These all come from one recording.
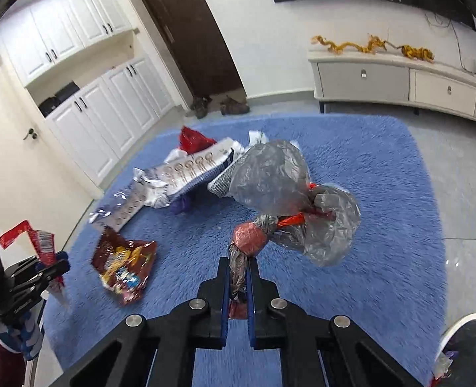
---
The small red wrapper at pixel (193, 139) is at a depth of 0.274 m.
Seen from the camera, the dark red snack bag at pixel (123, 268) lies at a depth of 0.226 m.
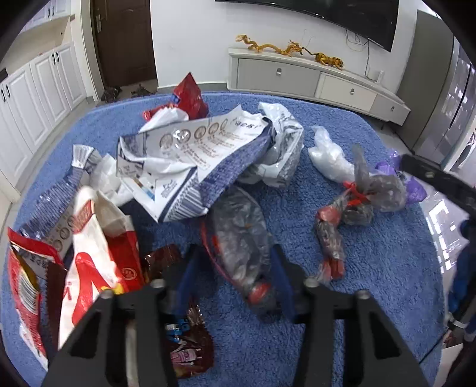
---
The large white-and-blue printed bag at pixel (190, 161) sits 0.105 m from the camera.
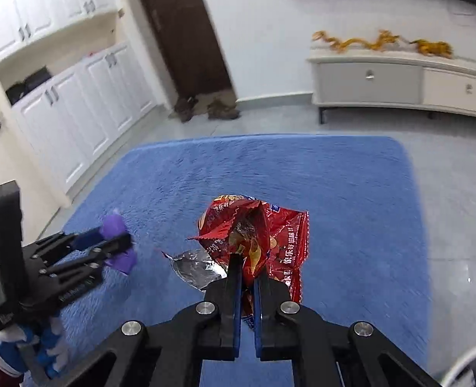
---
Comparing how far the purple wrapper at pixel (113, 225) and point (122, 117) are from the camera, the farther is point (122, 117).
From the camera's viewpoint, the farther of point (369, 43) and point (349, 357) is point (369, 43).
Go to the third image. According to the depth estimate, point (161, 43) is 2.136 m from the camera.
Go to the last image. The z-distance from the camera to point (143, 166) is 0.469 m.
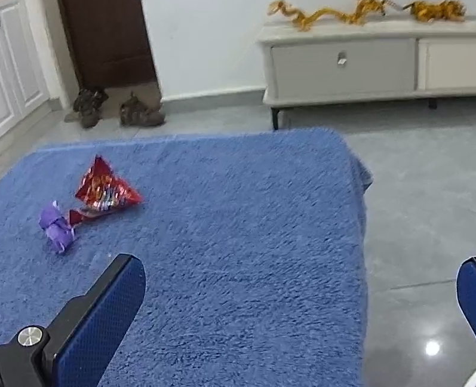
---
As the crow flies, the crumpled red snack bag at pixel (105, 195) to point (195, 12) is 1.448 m.
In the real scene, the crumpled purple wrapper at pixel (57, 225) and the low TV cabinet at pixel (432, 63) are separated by 1.437 m, point to point.
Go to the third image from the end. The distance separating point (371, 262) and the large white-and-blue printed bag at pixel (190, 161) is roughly 0.169 m.
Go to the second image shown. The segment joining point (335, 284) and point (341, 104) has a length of 1.557 m.
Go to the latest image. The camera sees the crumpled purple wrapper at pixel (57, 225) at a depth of 0.406 m.
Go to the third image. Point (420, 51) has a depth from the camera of 0.847 m.
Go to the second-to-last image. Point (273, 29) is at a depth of 1.230 m.
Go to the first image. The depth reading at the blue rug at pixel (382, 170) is 0.206 m.
